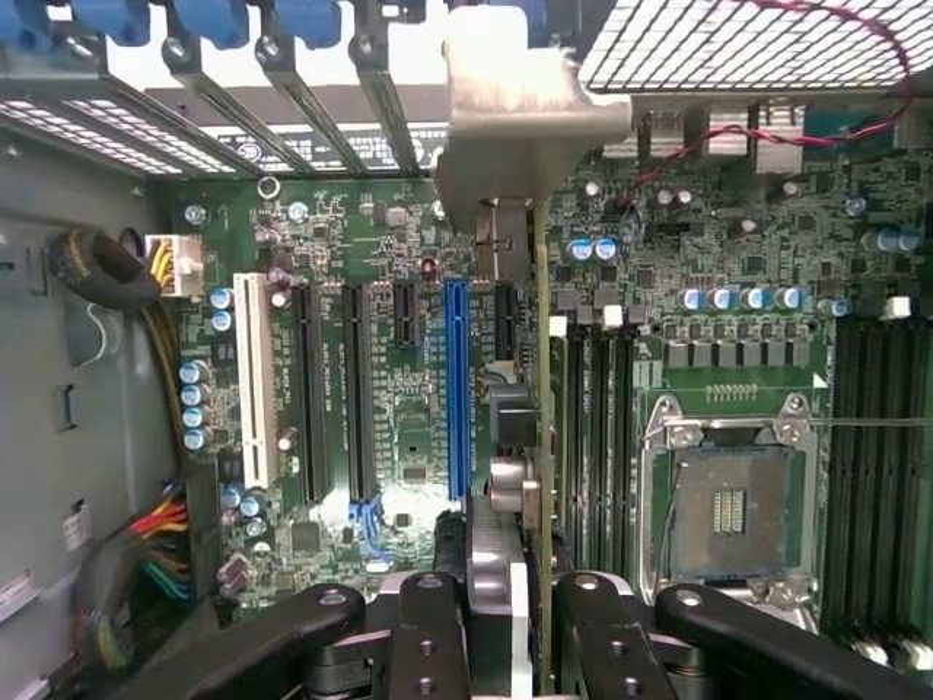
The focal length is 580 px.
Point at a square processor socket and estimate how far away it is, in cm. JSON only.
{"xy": [731, 516], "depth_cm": 24.7}
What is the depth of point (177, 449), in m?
0.240
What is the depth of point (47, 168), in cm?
17.2
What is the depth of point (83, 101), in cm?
13.6
